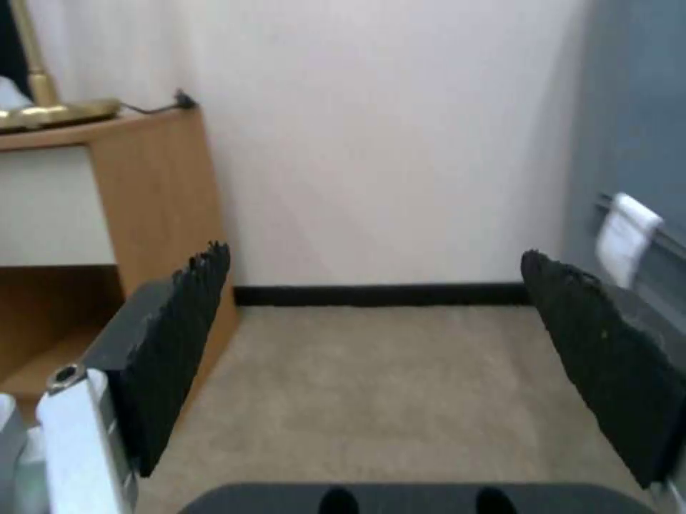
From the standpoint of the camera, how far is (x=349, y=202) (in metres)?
0.904

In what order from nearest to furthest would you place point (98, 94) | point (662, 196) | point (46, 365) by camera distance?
point (662, 196) < point (46, 365) < point (98, 94)

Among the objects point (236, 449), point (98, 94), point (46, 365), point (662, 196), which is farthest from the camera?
point (98, 94)

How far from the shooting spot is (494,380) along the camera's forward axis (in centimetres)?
72.1

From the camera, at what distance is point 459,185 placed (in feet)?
2.776

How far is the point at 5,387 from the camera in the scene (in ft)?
2.389

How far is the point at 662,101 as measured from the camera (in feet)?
1.908

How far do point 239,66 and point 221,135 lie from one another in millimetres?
139

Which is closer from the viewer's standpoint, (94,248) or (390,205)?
(94,248)

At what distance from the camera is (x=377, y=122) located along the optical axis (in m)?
0.836

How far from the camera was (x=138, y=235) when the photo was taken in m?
0.617

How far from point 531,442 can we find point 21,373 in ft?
3.419

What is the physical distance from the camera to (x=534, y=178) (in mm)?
812

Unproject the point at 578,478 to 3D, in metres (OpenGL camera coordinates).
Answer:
(0.372, -0.264, -0.544)

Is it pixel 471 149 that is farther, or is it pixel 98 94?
pixel 98 94

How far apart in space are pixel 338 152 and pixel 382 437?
51.2 centimetres

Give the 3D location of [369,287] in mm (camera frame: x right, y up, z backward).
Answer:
(71, -64, -958)

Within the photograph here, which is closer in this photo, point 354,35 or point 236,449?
point 236,449

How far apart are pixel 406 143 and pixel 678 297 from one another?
0.548 meters

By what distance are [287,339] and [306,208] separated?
0.262 metres

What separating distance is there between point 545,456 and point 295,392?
0.474m

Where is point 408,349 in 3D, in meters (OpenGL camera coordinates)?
(0.154, -0.165, -0.819)

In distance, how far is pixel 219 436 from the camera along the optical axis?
0.671 meters
